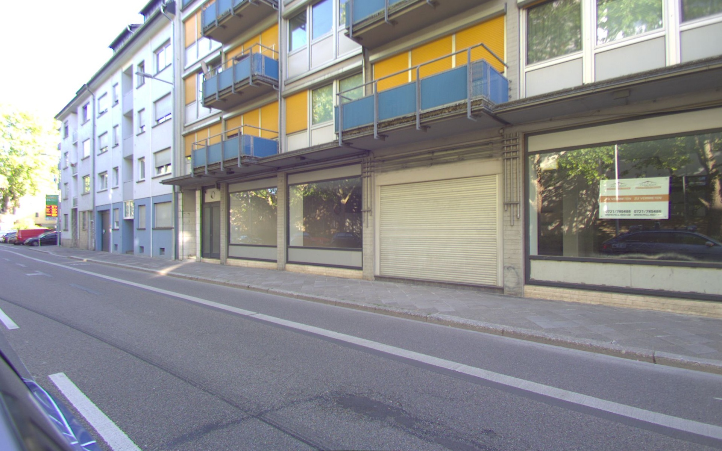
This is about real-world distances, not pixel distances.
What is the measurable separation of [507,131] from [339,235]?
13728 millimetres

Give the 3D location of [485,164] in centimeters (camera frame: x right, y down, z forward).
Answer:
(290, -129, 839)

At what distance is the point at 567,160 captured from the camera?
8.62 metres

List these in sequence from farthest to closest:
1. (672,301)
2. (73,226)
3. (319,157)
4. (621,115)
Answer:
(73,226), (319,157), (621,115), (672,301)

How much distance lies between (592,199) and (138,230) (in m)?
23.4

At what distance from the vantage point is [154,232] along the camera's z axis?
20781 millimetres

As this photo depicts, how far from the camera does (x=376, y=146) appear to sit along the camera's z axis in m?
9.98

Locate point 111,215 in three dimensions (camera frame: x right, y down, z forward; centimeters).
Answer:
(-1693, -61, 2603)

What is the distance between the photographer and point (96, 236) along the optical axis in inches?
1127

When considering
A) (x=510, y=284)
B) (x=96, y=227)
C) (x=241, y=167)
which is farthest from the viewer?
(x=96, y=227)

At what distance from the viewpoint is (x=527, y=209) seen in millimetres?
7797

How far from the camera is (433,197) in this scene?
9285 millimetres

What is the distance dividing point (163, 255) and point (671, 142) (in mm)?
21136

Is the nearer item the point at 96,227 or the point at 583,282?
the point at 583,282

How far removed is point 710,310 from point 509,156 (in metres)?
4.12

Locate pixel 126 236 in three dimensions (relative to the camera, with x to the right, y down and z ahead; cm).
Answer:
(-1516, 81, 2479)

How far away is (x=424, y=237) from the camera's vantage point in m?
9.44

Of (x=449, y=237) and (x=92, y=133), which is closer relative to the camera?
(x=449, y=237)

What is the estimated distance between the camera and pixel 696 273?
611cm

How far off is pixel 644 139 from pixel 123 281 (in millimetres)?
14382

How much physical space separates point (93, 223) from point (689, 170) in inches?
1362

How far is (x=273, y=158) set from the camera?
12019mm

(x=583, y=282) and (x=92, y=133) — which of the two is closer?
(x=583, y=282)
